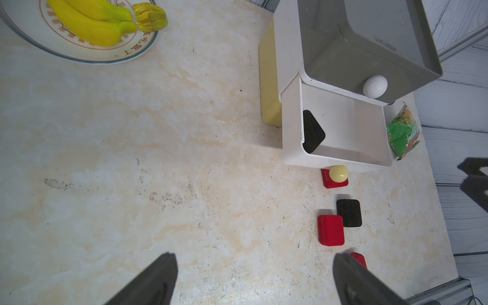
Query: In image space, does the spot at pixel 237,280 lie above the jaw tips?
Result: Nope.
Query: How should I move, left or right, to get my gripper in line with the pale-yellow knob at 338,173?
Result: Looks like right.
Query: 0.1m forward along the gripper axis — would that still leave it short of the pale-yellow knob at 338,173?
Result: yep
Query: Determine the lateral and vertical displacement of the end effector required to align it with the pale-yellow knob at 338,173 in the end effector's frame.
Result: It's 0.156m right and 0.065m down in the gripper's frame.
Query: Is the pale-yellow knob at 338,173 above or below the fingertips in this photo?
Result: In the photo, the pale-yellow knob at 338,173 is above the fingertips.
